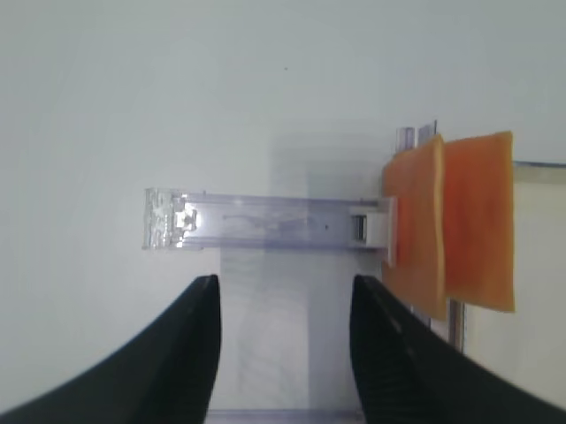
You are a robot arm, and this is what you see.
the thin yellow-orange cheese slice at (x=413, y=177) lateral side vs the fingertips ... right
the thin yellow-orange cheese slice at (x=413, y=177) offset from fingertips along pointing direction ... 11.1 cm
